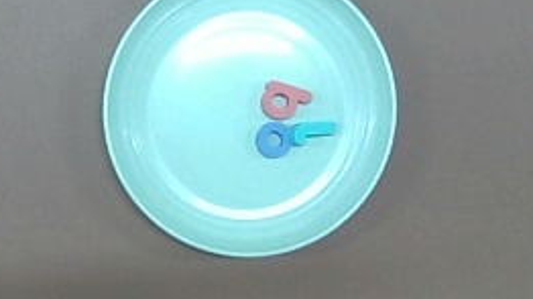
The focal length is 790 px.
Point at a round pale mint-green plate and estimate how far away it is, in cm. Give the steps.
Position in the image: (239, 27)
Opposite edges: (104, 109), (395, 109)
Size in the image = 395 − 104 = 291 px
Real size ≈ 19.8 cm
Depth = focal length × real size ÷ size in the image = 790 × 19.8 ÷ 291 = 53.8 cm
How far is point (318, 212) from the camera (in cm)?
54.9
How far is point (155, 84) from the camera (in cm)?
54.4
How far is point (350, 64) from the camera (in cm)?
54.5
